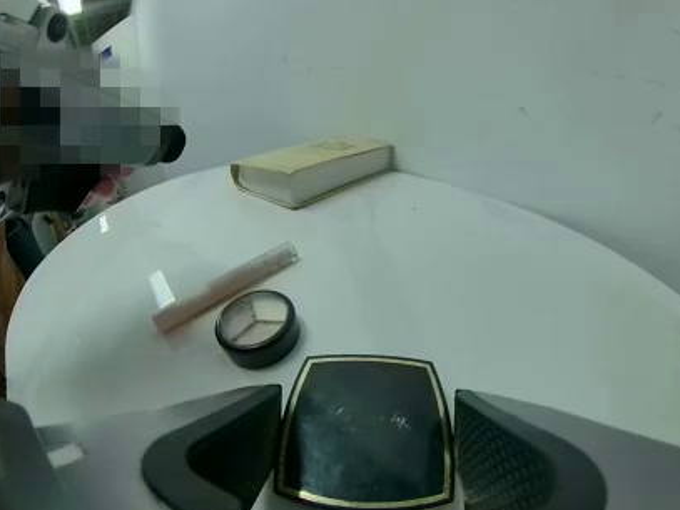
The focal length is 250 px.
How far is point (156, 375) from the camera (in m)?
0.125
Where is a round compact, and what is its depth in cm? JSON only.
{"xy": [258, 330], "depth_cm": 13.9}
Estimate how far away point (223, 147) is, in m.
0.871
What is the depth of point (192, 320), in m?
0.161
